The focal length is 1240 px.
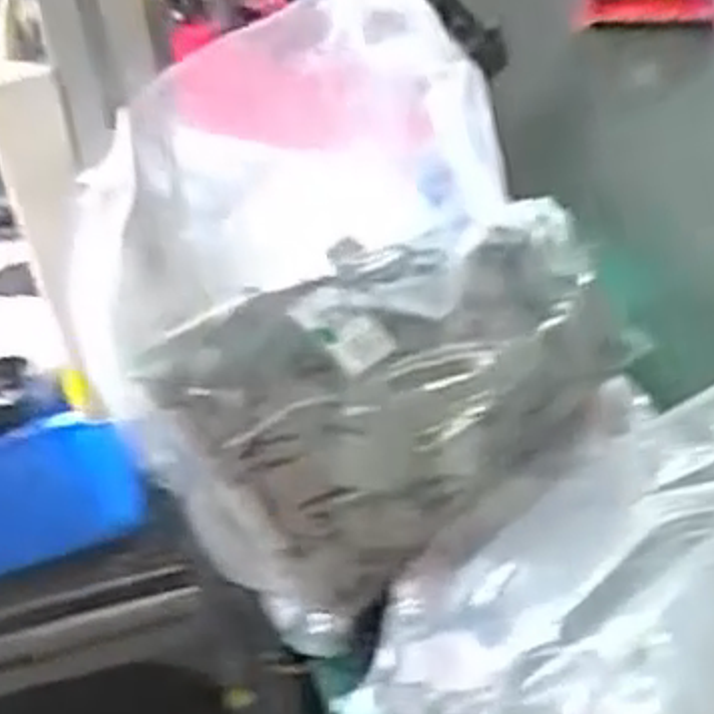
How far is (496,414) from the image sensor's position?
567mm

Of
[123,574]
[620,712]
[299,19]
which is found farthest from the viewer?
[123,574]

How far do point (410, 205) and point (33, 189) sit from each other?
242 mm

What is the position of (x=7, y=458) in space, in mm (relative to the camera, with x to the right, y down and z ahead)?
(-170, 50, 610)

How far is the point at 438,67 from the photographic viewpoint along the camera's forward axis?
600mm

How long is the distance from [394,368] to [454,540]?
0.269ft

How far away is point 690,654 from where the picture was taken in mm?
416

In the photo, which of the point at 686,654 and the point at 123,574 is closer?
the point at 686,654

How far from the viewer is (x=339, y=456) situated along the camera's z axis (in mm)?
550

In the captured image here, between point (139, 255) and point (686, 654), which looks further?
point (139, 255)

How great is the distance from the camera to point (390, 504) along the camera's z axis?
555 mm

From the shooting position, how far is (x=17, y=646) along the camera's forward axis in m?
0.652

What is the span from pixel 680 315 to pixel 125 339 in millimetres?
424

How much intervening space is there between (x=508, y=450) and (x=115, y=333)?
0.184 meters

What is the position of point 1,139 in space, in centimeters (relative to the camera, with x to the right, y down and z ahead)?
(-14.4, -8.8, 51.4)

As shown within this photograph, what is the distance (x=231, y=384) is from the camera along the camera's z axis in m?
0.541

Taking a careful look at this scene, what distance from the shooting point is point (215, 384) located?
1.772ft

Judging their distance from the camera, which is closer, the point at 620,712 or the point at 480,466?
the point at 620,712

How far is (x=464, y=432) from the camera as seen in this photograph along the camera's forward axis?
0.557 metres

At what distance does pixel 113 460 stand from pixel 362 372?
5.91 inches

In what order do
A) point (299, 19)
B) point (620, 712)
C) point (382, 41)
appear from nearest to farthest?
point (620, 712) → point (299, 19) → point (382, 41)

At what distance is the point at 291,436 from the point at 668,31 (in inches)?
32.49

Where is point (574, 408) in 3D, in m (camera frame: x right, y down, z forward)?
(0.108, 0.025, 0.607)
